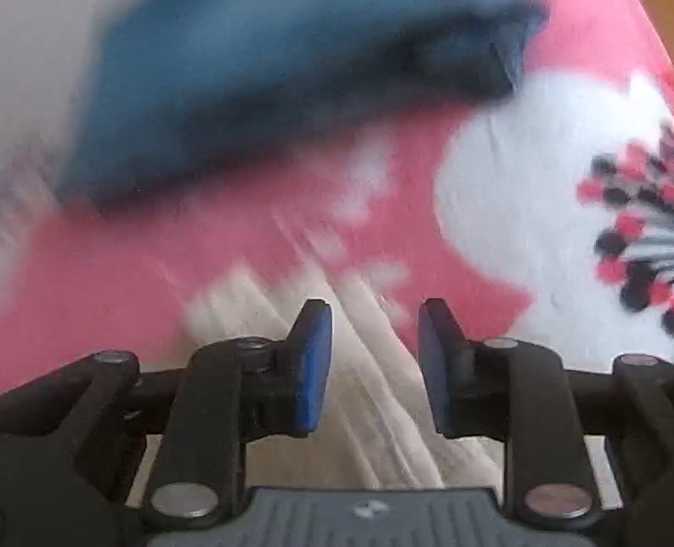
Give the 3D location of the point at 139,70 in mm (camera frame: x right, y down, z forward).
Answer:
(-109, -109, 327)

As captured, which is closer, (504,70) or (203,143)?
(504,70)

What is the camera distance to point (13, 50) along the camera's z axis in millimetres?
1225

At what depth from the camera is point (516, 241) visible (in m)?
0.202

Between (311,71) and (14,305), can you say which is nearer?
(311,71)

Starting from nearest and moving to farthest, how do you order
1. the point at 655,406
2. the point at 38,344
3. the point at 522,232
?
the point at 655,406, the point at 522,232, the point at 38,344

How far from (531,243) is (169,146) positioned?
17.1 centimetres

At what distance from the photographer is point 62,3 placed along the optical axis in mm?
1148

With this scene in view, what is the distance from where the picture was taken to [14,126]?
1.403m

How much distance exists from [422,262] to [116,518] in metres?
0.167

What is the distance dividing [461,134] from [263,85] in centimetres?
8.8

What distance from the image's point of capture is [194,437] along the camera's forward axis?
2.93 inches

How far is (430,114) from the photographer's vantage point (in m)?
0.241

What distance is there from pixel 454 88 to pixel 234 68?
0.104 metres

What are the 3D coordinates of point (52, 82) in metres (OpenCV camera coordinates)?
(-0.653, -0.414, 1.311)

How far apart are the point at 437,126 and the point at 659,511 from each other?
7.78 inches

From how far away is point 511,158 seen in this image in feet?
0.701

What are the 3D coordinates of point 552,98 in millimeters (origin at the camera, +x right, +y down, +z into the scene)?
(77, -61, 215)

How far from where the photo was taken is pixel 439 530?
0.192 feet

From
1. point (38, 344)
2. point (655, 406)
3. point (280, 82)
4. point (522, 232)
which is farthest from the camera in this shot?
point (38, 344)

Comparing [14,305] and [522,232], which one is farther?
[14,305]

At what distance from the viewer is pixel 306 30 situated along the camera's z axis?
0.263m

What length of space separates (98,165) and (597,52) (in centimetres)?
23.6
